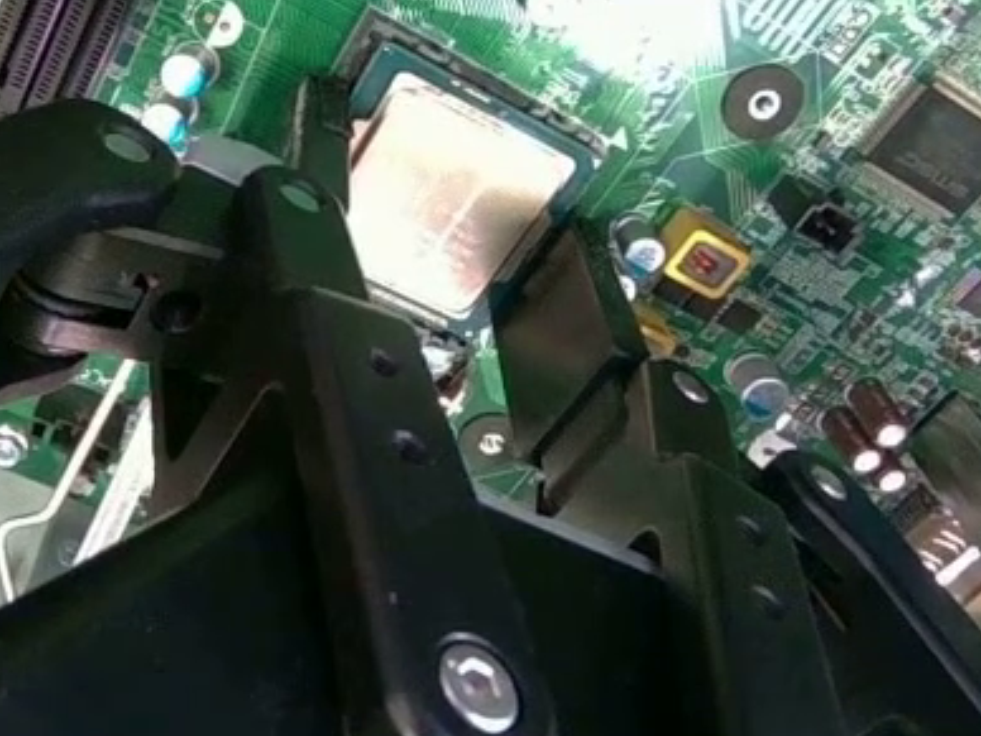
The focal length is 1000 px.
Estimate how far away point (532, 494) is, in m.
0.190
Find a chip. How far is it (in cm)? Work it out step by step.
Pixel: (941, 147)
Edge pixels: (908, 197), (975, 101)
Size in the image = sqrt((975 - 908)^2 + (197 - 101)^2) = 117 px
True size ≈ 1.7 cm
Distance from the camera = focal length * true size / size in the image = 1000 * 1.7 / 117 = 14.5 cm
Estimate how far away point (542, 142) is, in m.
0.149
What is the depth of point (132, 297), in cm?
10.7
